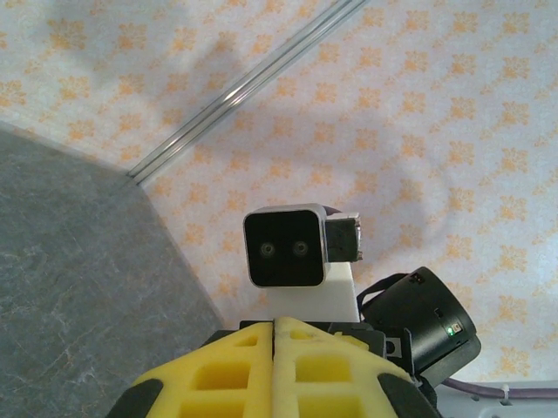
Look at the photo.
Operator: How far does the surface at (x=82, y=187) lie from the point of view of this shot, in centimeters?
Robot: approximately 56.9 centimeters
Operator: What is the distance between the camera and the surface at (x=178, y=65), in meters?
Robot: approximately 0.639 meters
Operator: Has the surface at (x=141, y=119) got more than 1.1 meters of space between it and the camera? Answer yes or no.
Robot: no
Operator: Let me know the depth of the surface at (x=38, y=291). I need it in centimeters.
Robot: approximately 36.1 centimeters
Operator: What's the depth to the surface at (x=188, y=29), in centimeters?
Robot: approximately 58.7 centimeters
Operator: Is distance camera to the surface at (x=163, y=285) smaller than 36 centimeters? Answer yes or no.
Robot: no
